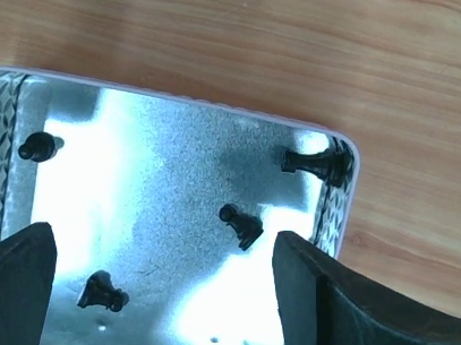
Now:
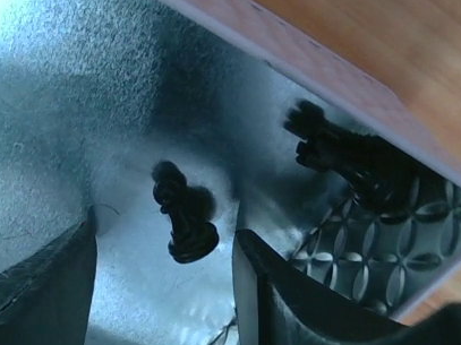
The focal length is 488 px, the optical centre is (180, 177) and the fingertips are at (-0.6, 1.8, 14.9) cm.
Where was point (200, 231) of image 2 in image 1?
[252, 234]
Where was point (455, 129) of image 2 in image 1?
[380, 138]
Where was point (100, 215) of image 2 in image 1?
[194, 243]
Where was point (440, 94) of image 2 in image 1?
[359, 122]
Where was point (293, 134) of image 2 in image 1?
[276, 164]
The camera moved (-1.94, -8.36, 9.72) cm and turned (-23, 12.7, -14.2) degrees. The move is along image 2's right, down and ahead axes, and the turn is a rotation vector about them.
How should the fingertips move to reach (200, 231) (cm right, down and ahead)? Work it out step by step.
Match in image 1: (252, 234)
Lens distortion: small
Without the rotation = (252, 234) rotated by (23, -12.7, 14.2) degrees = (152, 38)
Parallax in y = 38 − 231 = -193 px
Pixels from centre = 38 − 177 = -139 px
Depth = (focal length × move down − pixels from centre × move ahead) ÷ parallax = (488 × (-8.36) − (-139) × 9.72) ÷ (-193) = (-4079.68 − (-1351.08)) ÷ (-193) = -2728.6 ÷ (-193) = 14.1 cm
Right of the camera = (x − centre x) × depth ÷ focal length = (200 − 180) × 14.1 ÷ 488 = 0.6 cm
Down from the camera = (y − centre y) × depth ÷ focal length = (231 − 177) × 14.1 ÷ 488 = 1.6 cm
Offset = (right, down, depth) − fingertips = (0.6, 1.6, 14.1) − (-0.6, 1.8, 14.9) = (1.2, -0.2, -0.8) cm
Between the fingers? yes
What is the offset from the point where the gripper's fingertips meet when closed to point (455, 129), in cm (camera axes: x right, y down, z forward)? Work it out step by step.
Match in image 1: (380, 138)
Lens distortion: small
Without the rotation = (380, 138) rotated by (23, -12.7, 14.2) degrees = (304, -24)
Parallax in y = -24 − 129 = -153 px
Pixels from centre = -24 − 177 = -201 px
Depth = (focal length × move down − pixels from centre × move ahead) ÷ parallax = (488 × (-8.36) − (-201) × 9.72) ÷ (-153) = (-4079.68 − (-1953.72)) ÷ (-153) = -2125.96 ÷ (-153) = 13.9 cm
Right of the camera = (x − centre x) × depth ÷ focal length = (455 − 180) × 13.9 ÷ 488 = 7.8 cm
Down from the camera = (y − centre y) × depth ÷ focal length = (129 − 177) × 13.9 ÷ 488 = -1.4 cm
Offset = (right, down, depth) − fingertips = (7.8, -1.4, 13.9) − (-0.6, 1.8, 14.9) = (8.4, -3.2, -1.0) cm
Between the fingers? no
